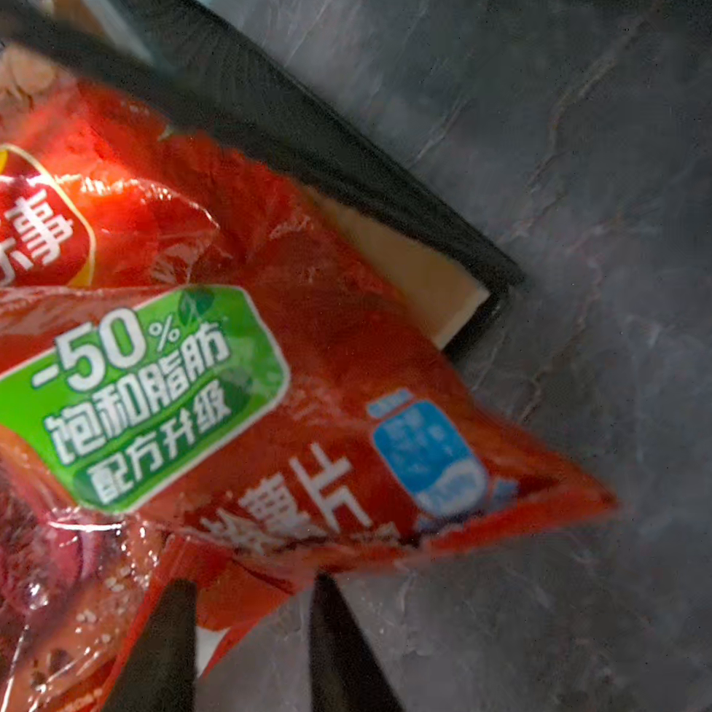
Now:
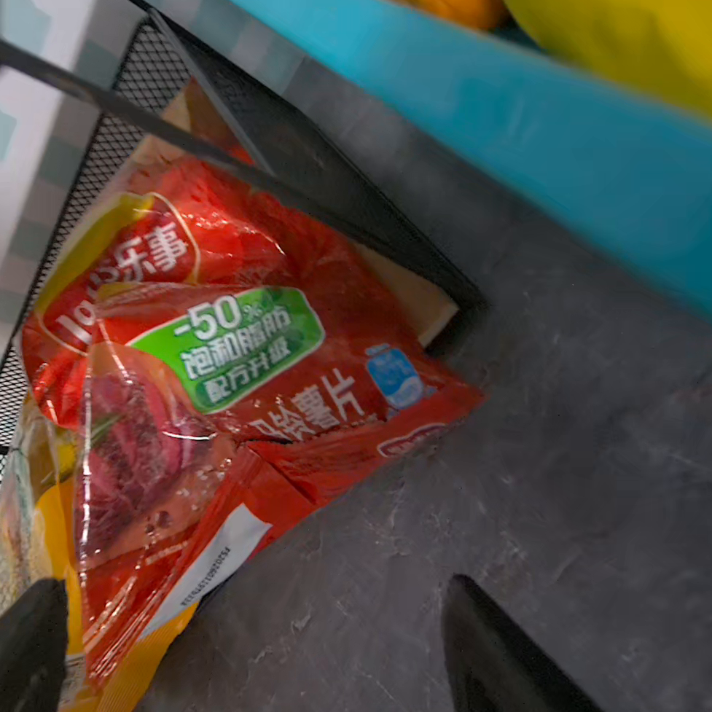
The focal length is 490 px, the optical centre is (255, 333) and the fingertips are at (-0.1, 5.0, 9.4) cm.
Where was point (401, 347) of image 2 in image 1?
[433, 396]
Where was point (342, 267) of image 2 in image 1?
[306, 239]
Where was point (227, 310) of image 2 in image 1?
[121, 334]
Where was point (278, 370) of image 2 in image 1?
[211, 445]
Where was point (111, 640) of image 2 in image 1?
out of view
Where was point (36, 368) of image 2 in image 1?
out of view
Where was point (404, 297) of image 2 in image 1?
[404, 281]
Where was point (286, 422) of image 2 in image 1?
[234, 531]
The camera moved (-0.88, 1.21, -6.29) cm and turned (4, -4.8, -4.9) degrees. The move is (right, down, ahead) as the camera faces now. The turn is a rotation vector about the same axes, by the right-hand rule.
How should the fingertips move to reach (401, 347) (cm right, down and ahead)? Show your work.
Same point in image 1: (433, 396)
Lens distortion: small
Without the rotation = (433, 396) rotated by (-4, 4.8, 4.9) degrees = (476, 452)
Parallax in y = 452 - 347 = 105 px
Pixels from centre = 452 - 333 = 119 px
Depth = (focal length * move down - pixels from centre * move ahead) / parallax = (490 * 1.21 - 119 * (-6.29)) / 105 = (592.9 - (-748.51)) / 105 = 1341.41 / 105 = 12.8 cm
Right of the camera = (x - centre x) * depth / focal length = (401 - 255) * 12.8 / 490 = 3.8 cm
Down from the camera = (y - centre y) * depth / focal length = (347 - 333) * 12.8 / 490 = 0.4 cm
From the fingertips = (right, down, depth) - fingertips = (3.8, 0.4, 12.8) - (-0.1, 5.0, 9.4) = (3.9, -4.6, 3.4) cm
Between the fingers? no
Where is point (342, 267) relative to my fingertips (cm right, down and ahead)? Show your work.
Same point in image 1: (306, 239)
Lens distortion: small
Without the rotation = (306, 239) rotated by (-4, 4.8, 4.9) degrees = (354, 280)
Parallax in y = 280 - 267 = 13 px
Pixels from centre = 280 - 333 = -53 px
Depth = (focal length * move down - pixels from centre * move ahead) / parallax = (490 * 1.21 - (-53) * (-6.29)) / 13 = (592.9 - 333.37) / 13 = 259.53 / 13 = 20.0 cm
Right of the camera ≈ 3.6 cm
Down from the camera ≈ -2.5 cm
From the fingertips = (right, down, depth) - fingertips = (3.6, -2.5, 20.0) - (-0.1, 5.0, 9.4) = (3.7, -7.5, 10.6) cm
Between the fingers? no
